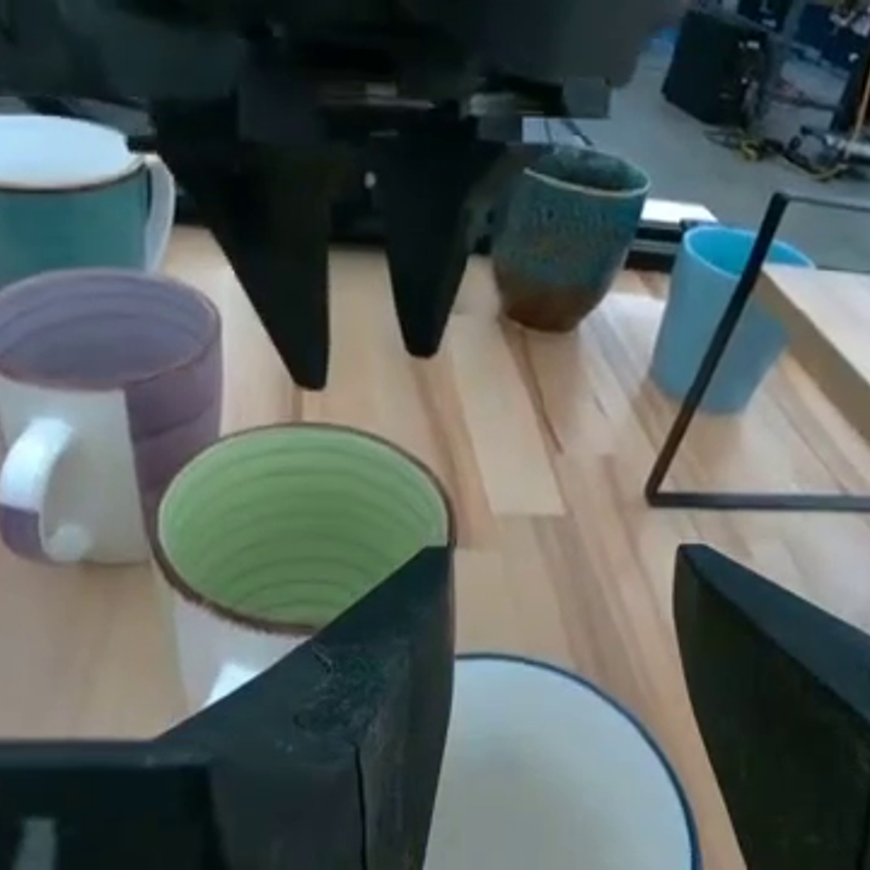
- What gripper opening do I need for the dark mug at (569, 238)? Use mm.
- approx. 84 mm
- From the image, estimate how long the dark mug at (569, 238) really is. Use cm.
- approx. 13.3 cm
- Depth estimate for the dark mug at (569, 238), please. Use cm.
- approx. 50.5 cm
